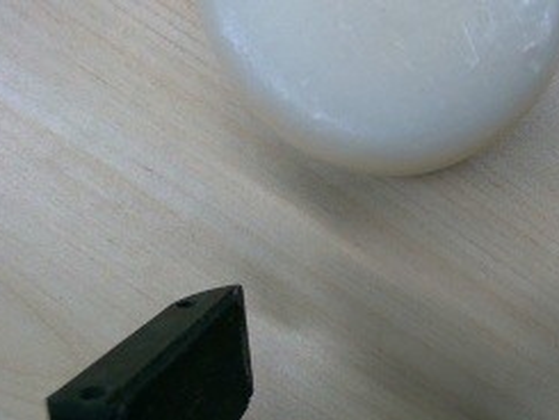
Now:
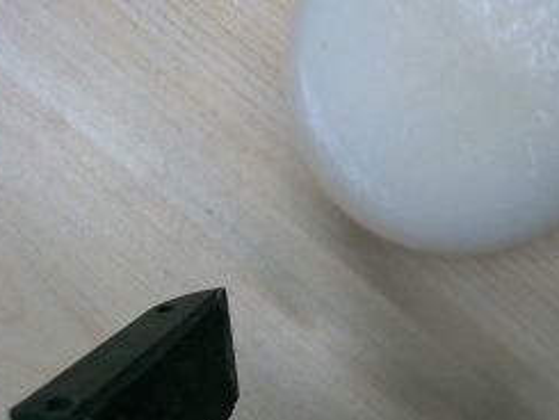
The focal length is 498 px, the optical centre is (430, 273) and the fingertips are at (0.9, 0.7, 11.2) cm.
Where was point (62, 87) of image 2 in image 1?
out of view
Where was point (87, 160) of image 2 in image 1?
[9, 127]
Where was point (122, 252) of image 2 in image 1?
[59, 222]
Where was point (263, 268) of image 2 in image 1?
[213, 224]
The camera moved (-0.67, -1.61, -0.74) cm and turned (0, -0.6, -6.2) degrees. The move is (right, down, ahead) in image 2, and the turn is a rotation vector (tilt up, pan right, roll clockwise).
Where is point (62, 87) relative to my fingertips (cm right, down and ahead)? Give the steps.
Same point in image 1: out of view, so can't triangulate
Estimated depth ≈ 11.8 cm
Right of the camera = (x − centre x) × depth ÷ focal length = (62 − 430) × 11.8 ÷ 498 = -8.7 cm
Down from the camera = (y − centre y) × depth ÷ focal length = (87 − 273) × 11.8 ÷ 498 = -4.4 cm
Offset = (right, down, depth) − fingertips = (-8.7, -4.4, 11.8) − (0.9, 0.7, 11.2) = (-9.6, -5.1, 0.6) cm
Is that point where the fingertips would close? no
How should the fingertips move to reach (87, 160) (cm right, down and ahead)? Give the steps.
Same point in image 1: (9, 127)
Lens distortion: small
With the camera's turn undone = (9, 127) rotated by (0, 0.6, 6.2) degrees = (36, 84)
Shift in y = 84 − 160 = -76 px
Pixels from centre = 84 − 273 = -189 px
Depth = (focal length × move down − pixels from centre × move ahead) ÷ shift = (498 × (-1.61) − (-189) × (-0.74)) ÷ (-76) = (-801.78 − 139.86) ÷ (-76) = -941.64 ÷ (-76) = 12.4 cm
Right of the camera = (x − centre x) × depth ÷ focal length = (87 − 430) × 12.4 ÷ 498 = -8.5 cm
Down from the camera = (y − centre y) × depth ÷ focal length = (160 − 273) × 12.4 ÷ 498 = -2.8 cm
Offset = (right, down, depth) − fingertips = (-8.5, -2.8, 12.4) − (0.9, 0.7, 11.2) = (-9.4, -3.5, 1.2) cm
Is that point where the fingertips would close? no
